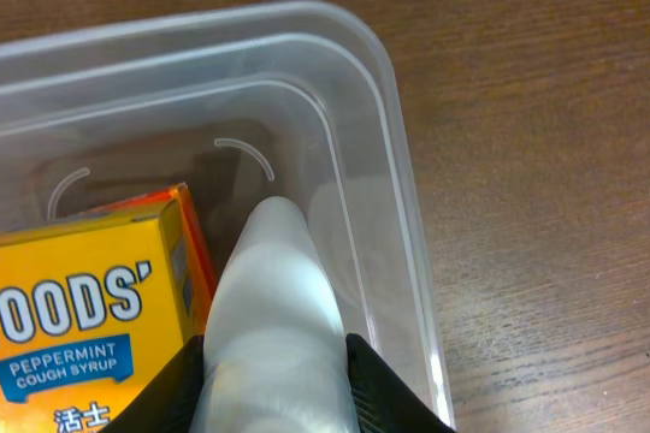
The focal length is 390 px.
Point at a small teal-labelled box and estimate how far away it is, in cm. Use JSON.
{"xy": [75, 362], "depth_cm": 9.7}
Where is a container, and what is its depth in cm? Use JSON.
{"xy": [243, 95], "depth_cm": 17.9}
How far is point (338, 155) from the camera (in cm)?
18.3
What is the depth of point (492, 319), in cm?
21.5
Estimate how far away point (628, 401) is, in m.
0.24
